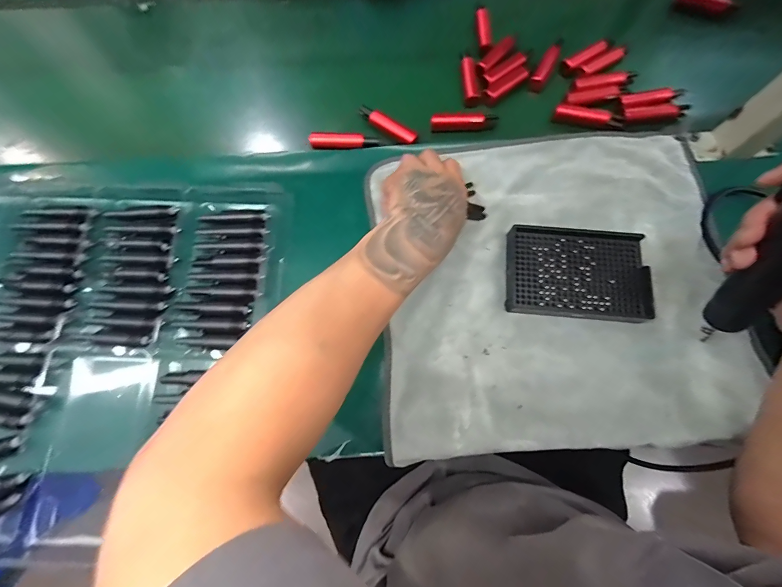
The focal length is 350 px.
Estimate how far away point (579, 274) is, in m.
0.352
